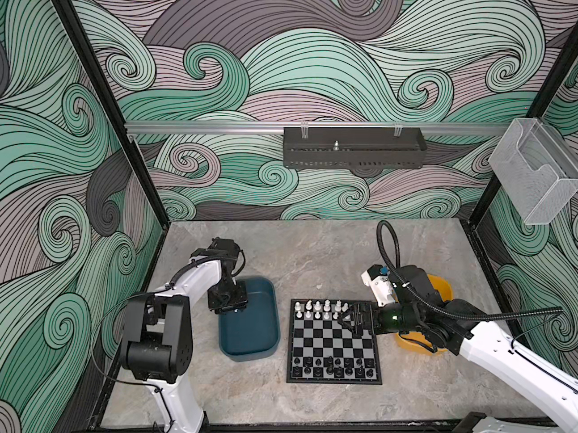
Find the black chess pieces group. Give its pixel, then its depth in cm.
(327, 366), 85.0 cm
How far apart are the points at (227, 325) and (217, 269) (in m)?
0.336
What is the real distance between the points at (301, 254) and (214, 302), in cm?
39.2
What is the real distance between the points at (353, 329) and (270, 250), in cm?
56.1
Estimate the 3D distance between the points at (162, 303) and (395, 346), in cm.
65.7
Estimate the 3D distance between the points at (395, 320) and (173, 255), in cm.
82.0
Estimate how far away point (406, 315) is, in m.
0.626
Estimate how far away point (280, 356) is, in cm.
90.3
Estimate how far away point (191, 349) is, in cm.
55.4
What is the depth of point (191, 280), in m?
0.593
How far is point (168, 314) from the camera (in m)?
0.504
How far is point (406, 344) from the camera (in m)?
0.861
